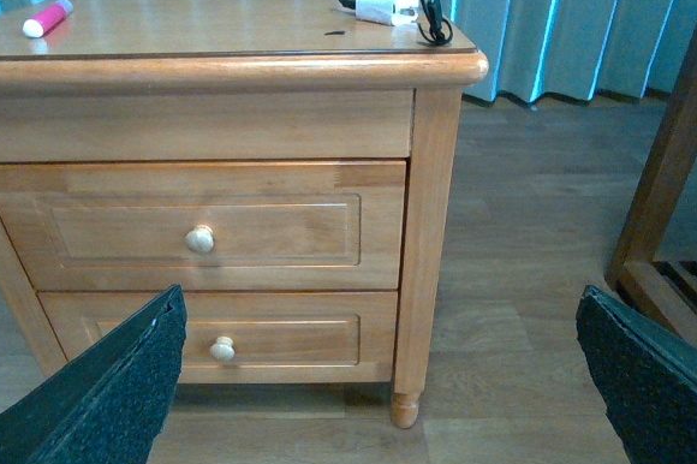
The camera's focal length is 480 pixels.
Q1. sideways move needed to align with the pulled-out drawer located at x=219, y=225? I need it in millimetres. No need to be exact.
A1. Left: 114 mm

Q2. tool tip to the top drawer located at x=355, y=124, distance please
I need it in millimetres. No need to be exact.
A2. Around 295 mm

Q3. If the hand keeps moving straight where it points, how far until the fingertips are level with the pulled-out drawer located at x=219, y=225? I need it in millimetres. No need to be exact.
A3. Around 288 mm

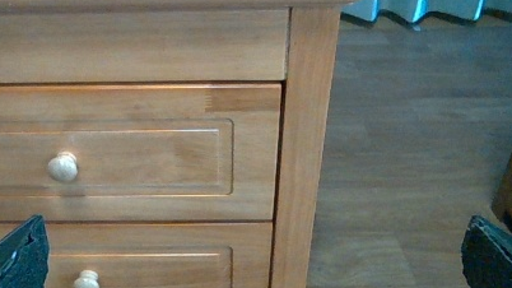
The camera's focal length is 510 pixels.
Q4. sideways move needed to align with the pulled-out drawer located at x=99, y=152? I need it in millimetres. No need to be exact.
A4. Left: 99 mm

Q5. tool tip to the top drawer located at x=213, y=45, distance please
I need it in millimetres. No need to be exact.
A5. Around 295 mm

Q6. If the hand keeps moving straight where it points, how far until the fingertips are level with the pulled-out drawer located at x=99, y=152? I need it in millimetres. No need to be exact.
A6. Around 288 mm

